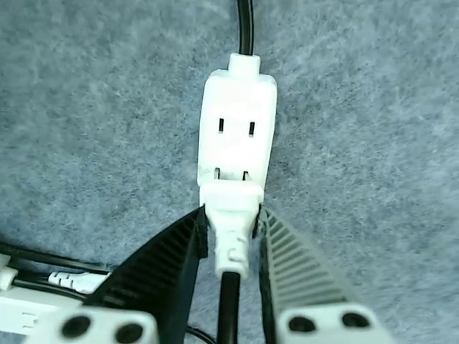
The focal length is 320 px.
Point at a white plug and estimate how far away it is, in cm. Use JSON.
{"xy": [239, 99], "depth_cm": 12.5}
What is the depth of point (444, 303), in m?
0.203
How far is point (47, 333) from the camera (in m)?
0.069
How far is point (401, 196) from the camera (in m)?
0.166
